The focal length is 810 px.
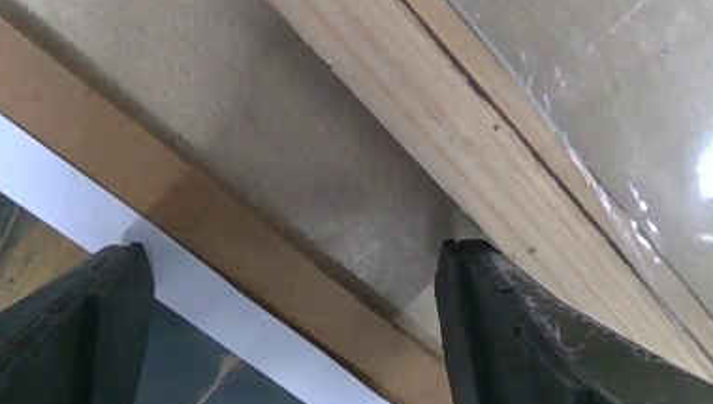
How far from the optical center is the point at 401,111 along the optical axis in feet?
0.45

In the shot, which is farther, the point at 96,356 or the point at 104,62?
the point at 104,62

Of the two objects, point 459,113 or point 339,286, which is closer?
point 459,113

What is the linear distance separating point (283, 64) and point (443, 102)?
0.094ft

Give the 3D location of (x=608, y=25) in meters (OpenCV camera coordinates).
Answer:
(0.044, -0.031, 0.140)

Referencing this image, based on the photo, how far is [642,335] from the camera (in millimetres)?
162

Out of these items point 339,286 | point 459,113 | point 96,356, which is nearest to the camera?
point 96,356

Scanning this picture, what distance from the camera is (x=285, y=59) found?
14.0 cm

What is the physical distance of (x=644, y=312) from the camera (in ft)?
0.53

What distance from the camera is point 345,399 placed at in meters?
0.17

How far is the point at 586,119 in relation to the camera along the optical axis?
14.8 cm

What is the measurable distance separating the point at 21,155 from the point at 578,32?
10.1 cm

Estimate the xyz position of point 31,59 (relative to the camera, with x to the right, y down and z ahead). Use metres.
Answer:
(-0.056, -0.025, 0.137)

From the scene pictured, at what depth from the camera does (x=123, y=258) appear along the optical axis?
0.438 feet

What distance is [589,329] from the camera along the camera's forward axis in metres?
0.10

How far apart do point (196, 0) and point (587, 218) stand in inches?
3.21

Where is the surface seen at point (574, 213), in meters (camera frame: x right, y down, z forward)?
(0.040, 0.002, 0.150)

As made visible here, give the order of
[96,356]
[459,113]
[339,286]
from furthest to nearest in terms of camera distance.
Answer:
[339,286], [459,113], [96,356]

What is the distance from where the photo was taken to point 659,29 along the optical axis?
14.1cm

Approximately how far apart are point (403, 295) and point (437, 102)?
43 millimetres

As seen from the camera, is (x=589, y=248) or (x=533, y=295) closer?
(x=533, y=295)

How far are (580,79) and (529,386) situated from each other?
6.5cm

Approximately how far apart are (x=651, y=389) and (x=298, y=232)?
83 millimetres
